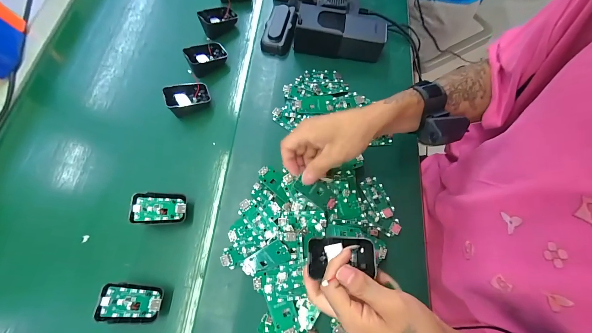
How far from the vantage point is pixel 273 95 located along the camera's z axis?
45.1 centimetres

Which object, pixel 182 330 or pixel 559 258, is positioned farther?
pixel 182 330

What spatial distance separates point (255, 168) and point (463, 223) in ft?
0.988

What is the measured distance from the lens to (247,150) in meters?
0.419

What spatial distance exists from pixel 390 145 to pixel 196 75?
36.3 centimetres

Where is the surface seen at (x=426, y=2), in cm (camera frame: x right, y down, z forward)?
(32.1, -40.6, 65.3)

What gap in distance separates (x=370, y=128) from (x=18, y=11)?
77.2 centimetres

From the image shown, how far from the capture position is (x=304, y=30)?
0.444 metres

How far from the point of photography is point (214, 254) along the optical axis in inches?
14.16

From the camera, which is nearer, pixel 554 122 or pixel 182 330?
pixel 554 122

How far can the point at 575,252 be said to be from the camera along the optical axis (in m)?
0.208

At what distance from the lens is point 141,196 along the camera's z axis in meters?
0.364

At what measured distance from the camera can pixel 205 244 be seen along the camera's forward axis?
374 millimetres

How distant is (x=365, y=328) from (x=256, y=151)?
10.93 inches

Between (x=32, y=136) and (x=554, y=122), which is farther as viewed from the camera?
(x=32, y=136)

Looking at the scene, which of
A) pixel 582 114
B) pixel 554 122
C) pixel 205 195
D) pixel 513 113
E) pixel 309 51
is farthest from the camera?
pixel 309 51

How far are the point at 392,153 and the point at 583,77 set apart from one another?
234 mm

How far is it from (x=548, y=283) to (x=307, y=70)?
41.7 centimetres

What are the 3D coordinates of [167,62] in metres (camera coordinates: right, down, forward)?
(-0.248, -0.201, 0.512)

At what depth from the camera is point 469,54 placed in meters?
0.870

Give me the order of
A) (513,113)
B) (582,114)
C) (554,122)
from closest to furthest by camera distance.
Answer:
1. (582,114)
2. (554,122)
3. (513,113)

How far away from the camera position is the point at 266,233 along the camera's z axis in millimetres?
353

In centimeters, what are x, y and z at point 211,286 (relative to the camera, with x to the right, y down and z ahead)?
(-11.1, 15.7, 34.6)
